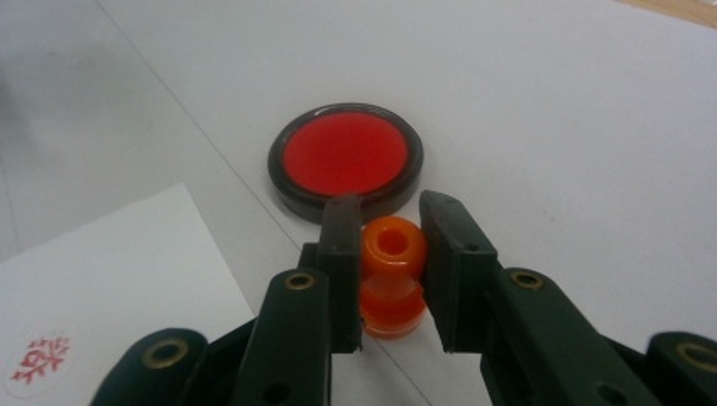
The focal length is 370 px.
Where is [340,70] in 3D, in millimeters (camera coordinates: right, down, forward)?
(-11, -83, 230)

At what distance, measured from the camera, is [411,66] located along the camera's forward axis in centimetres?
22.8

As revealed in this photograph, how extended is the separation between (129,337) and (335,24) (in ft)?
0.78

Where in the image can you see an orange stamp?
(389, 274)

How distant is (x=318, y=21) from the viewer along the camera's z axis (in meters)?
0.28

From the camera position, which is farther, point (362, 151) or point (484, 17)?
point (484, 17)

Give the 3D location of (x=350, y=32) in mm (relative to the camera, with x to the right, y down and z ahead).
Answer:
(-5, -121, 262)

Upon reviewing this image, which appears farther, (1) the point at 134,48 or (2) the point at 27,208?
(1) the point at 134,48

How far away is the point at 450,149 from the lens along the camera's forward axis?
0.18 meters

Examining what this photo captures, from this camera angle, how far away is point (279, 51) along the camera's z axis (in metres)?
0.25

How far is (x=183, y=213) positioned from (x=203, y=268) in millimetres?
33

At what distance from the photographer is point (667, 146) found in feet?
0.56

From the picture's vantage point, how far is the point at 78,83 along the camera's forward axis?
238 millimetres

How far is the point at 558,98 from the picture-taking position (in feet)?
0.65

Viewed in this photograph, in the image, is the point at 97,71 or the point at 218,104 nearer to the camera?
the point at 218,104

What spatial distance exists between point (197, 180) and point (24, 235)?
74mm

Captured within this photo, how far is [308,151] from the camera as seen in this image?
166 millimetres

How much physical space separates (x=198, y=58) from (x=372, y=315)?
0.760 feet
